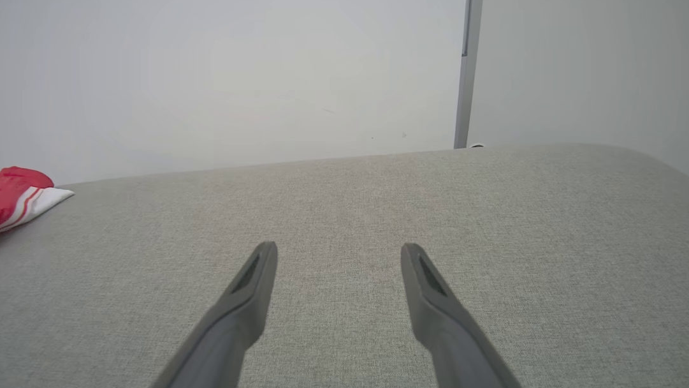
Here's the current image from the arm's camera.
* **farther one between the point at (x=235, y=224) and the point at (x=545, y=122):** point at (x=545, y=122)
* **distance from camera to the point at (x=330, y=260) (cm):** 26
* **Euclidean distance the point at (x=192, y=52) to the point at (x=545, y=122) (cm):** 72
